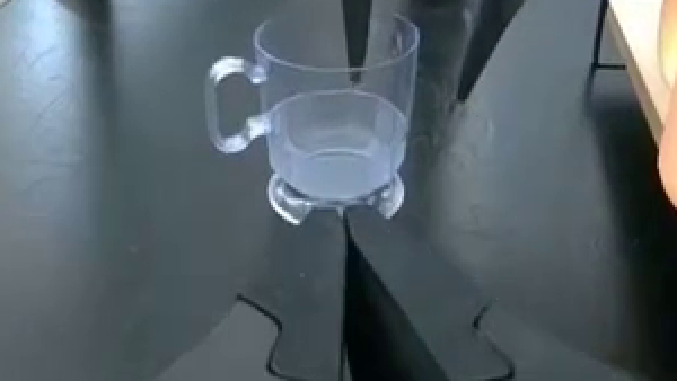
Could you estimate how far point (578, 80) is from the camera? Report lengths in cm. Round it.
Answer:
The depth is 43 cm.
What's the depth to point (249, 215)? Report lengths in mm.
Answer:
It's about 330 mm away.
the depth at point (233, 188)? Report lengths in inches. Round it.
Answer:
Roughly 14 in from the viewpoint.
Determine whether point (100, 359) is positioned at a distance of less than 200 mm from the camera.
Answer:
No.
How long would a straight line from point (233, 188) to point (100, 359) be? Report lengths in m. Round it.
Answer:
The distance is about 0.11 m.
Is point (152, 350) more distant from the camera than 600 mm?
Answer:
No.
